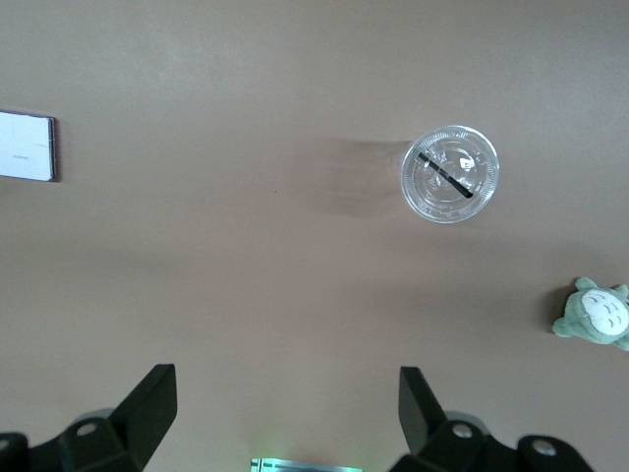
Q1. Compute the depth of the spot at 105,366 in camera coordinates. Measure in centimetres. Answer in JSON.
A1. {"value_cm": 61.4}

Q2. distance from camera to the spot at 505,438 (centimetres)? Answer in JSON.
A2. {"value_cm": 63.6}

Q3. whether the spot at 426,127 is farther from the viewer than the spot at 118,420
Answer in JSON.
A3. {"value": true}

Q4. The spot at 284,107 is how far from the camera (centimetres)? Answer in JSON.
A4. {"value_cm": 50.1}

Q5. What's the camera's distance to the spot at 281,176 (centimetres)? Answer in JSON.
A5. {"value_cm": 52.6}

Q6. What's the z-distance of the spot at 353,113 from the camera (centimetres)? Answer in JSON.
A6. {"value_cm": 50.2}

Q7. how far between the spot at 284,107 and the spot at 353,113
Measure in centimetres. Answer in JSON.
A7. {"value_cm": 9.1}

